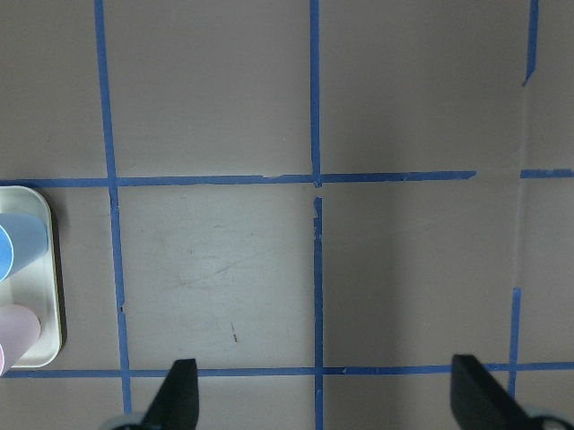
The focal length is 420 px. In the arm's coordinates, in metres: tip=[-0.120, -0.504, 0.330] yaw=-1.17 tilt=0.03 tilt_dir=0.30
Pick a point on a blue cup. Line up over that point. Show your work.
Blue cup: at (22, 232)
Where the gripper would land: (301, 240)
Offset right in the picture ≈ -0.297 m
Offset up in the picture ≈ 0.024 m
Picture right, in the arm's axes = (cos(yaw), sin(yaw)) = (cos(-1.17), sin(-1.17)) = (0.390, -0.921)
Picture up, in the arm's axes = (-sin(yaw), cos(yaw)) = (0.921, 0.390)
Move = offset right · picture right + offset up · picture up = -0.297 · (0.390, -0.921) + 0.024 · (0.921, 0.390) = (-0.094, 0.283) m
Target = tip + move = (-0.120, -0.504) + (-0.094, 0.283) = (-0.214, -0.221) m
Length of the move = √((-0.094)² + 0.283²) = 0.298 m
Lined up to begin with (within 0.02 m)? 0.298 ≥ 0.02, so no
